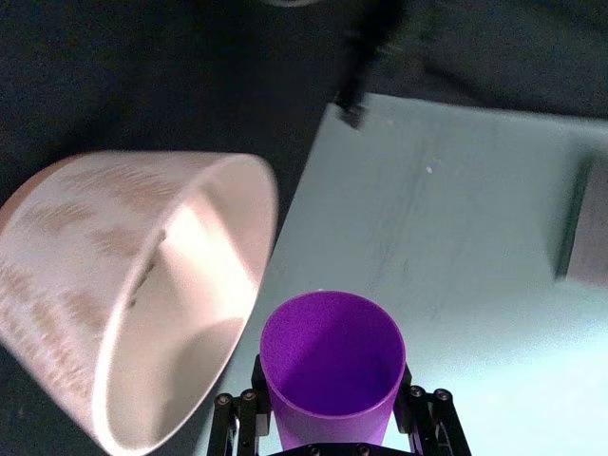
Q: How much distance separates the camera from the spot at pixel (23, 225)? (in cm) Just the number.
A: 13.6
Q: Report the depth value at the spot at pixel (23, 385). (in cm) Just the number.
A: 18.5
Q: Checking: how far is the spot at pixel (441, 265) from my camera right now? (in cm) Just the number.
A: 76.6
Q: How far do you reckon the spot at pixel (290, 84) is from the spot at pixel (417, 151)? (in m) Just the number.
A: 0.508
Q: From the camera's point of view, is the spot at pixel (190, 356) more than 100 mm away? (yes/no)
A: Yes.
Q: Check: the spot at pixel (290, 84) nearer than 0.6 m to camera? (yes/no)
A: Yes.
